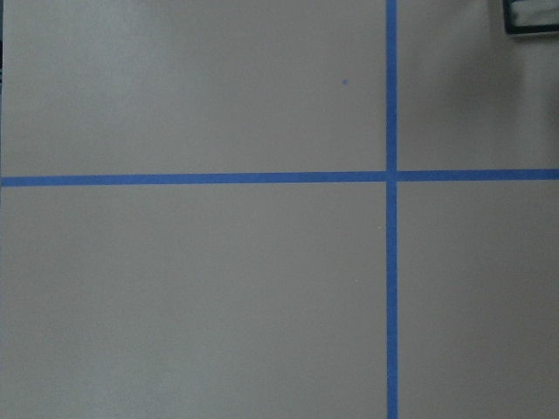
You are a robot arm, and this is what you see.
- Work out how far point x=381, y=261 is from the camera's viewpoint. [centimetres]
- 39.4 cm
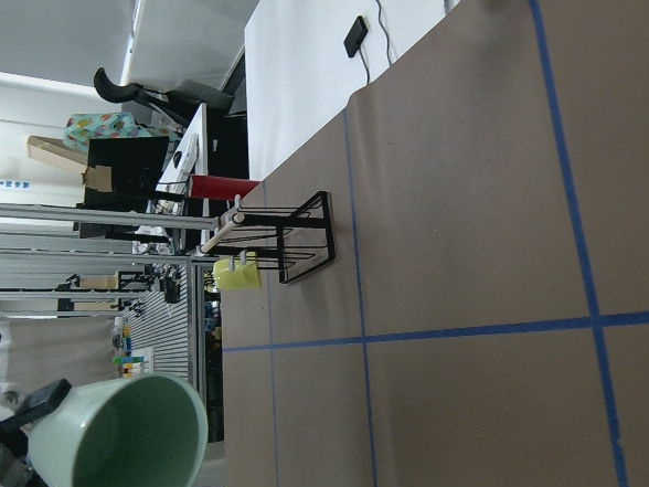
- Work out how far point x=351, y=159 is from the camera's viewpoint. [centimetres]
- 86.0 cm
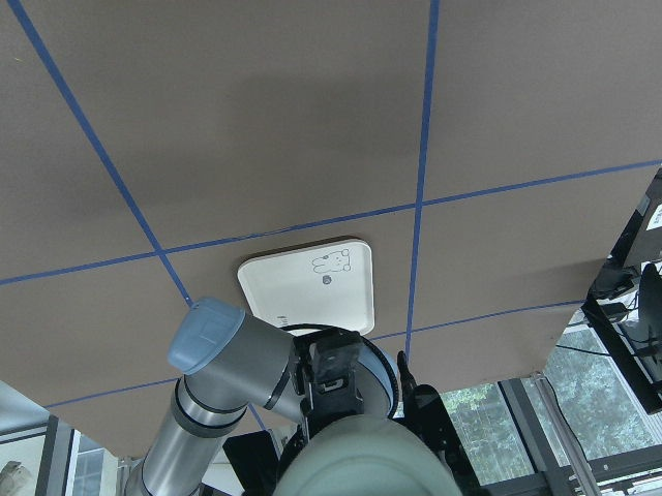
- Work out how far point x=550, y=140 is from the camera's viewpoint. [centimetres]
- 67.6 cm
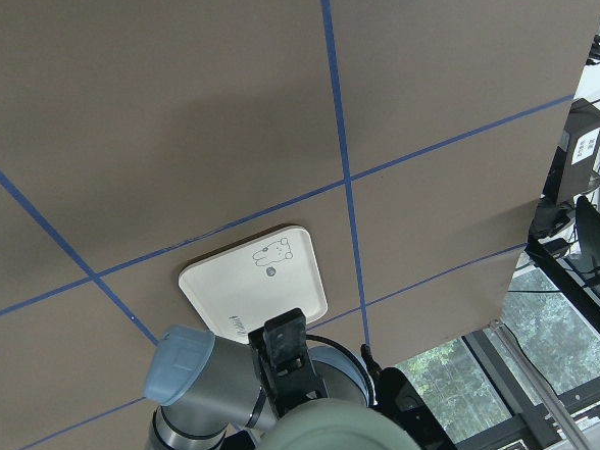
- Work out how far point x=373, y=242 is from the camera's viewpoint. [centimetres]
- 86.0 cm
